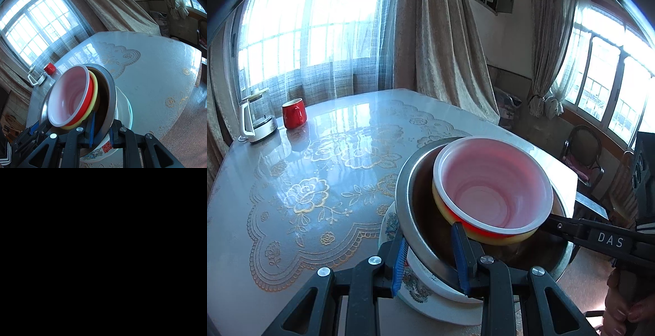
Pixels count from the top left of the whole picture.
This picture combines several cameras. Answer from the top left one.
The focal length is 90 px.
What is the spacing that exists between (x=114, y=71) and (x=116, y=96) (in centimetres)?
20.8

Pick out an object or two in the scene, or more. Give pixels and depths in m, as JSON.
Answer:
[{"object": "steel bowl", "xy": [110, 104], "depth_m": 0.099}]

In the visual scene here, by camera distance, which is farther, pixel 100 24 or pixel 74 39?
pixel 74 39

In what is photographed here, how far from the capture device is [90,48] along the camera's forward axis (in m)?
0.577

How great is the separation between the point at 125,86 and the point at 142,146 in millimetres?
191

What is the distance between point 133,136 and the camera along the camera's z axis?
0.065 metres

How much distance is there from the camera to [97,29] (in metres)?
0.967

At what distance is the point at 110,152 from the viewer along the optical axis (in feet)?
0.368

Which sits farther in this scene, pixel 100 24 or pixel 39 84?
pixel 100 24

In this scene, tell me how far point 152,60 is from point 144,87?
0.123 m

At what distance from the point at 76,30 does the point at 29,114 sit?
1116 millimetres

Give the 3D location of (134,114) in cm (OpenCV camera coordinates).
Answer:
(7.2, 6.8, 17.9)

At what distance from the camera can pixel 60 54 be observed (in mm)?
1029

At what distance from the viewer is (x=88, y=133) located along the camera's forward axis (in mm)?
72

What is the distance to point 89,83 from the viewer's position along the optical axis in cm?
11.4

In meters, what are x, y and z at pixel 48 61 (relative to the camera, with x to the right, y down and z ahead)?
(-0.715, -0.306, 0.958)

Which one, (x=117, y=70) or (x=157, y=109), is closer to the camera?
(x=157, y=109)

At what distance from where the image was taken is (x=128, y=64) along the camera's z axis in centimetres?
29.4
